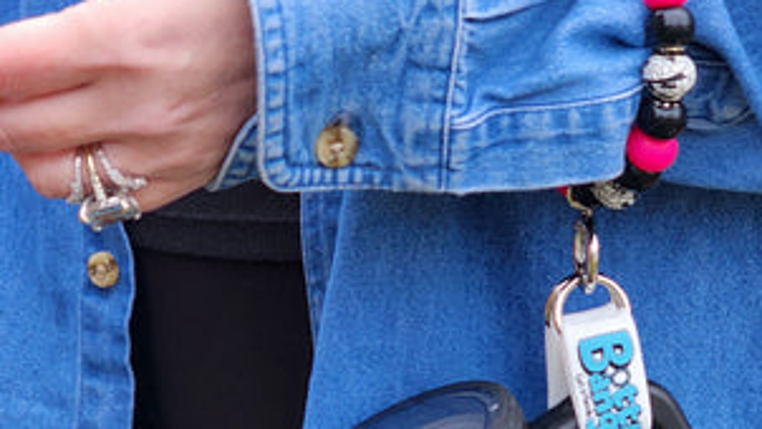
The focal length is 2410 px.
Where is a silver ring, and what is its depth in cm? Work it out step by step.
Position in the image: (104, 190)
Opposite edges: (82, 150), (119, 220)
Size in the image = √((119 − 82)² + (220 − 150)²) = 79 px
Real size ≈ 2.2 cm
Distance from the camera = focal length × real size ÷ size in the image = 2410 × 2.2 ÷ 79 = 67.1 cm
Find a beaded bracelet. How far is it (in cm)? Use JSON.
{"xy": [659, 26], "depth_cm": 70.5}
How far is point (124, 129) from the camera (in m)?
0.660
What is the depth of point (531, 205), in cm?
75.5
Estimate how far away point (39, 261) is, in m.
0.853
